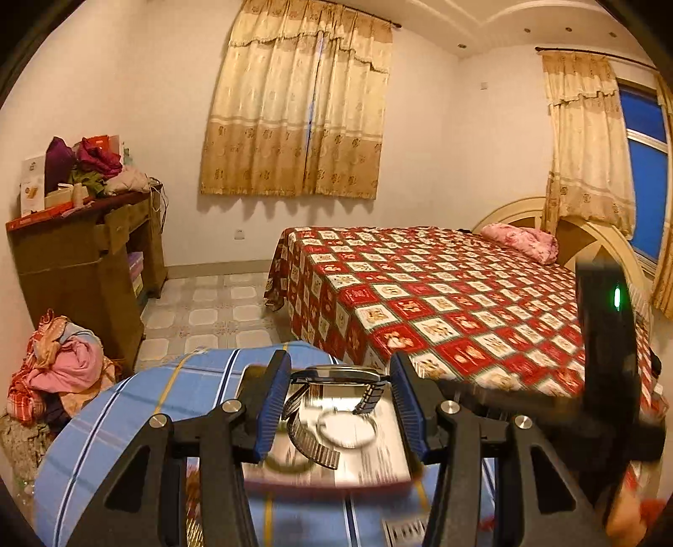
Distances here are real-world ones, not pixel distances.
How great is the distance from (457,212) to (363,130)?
4.315 ft

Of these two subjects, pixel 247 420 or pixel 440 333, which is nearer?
pixel 247 420

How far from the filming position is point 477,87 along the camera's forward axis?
1852mm

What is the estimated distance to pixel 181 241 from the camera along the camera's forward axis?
1796 millimetres

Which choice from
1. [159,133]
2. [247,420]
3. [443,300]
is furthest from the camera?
[159,133]

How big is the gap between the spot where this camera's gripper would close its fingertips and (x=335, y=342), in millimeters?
600

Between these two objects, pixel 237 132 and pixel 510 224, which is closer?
pixel 237 132

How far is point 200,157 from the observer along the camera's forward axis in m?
1.57

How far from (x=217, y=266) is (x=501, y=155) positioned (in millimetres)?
2781

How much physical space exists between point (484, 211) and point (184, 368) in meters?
2.62

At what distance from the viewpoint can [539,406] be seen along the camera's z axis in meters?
0.10

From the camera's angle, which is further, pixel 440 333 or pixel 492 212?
pixel 492 212

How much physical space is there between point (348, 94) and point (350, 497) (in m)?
2.40

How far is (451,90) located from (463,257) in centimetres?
229.0

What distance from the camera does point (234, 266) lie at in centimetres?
207.0

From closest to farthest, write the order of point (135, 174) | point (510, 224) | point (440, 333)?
point (440, 333), point (135, 174), point (510, 224)

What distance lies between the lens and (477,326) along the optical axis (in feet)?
1.77

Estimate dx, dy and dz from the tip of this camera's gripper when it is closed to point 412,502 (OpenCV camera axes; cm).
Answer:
(7.6, 18.6, 6.4)

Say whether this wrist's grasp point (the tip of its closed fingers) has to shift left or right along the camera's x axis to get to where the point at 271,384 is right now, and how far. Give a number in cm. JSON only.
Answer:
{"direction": "left", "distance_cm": 2.5}

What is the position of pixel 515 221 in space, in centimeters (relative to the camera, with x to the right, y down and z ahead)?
(154.9, -59.9, 183.7)

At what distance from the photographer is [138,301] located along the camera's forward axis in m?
1.32

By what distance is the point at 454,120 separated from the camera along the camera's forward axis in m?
2.19

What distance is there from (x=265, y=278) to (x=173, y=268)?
81.9 cm

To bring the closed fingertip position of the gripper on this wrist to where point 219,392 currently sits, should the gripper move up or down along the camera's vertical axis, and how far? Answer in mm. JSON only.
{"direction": "down", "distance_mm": 103}

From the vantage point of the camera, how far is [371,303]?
2.027 ft

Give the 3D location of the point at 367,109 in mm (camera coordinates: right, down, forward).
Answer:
(244, -1566, 1837)

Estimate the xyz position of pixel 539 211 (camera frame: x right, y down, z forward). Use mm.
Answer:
(1666, -659, 1609)
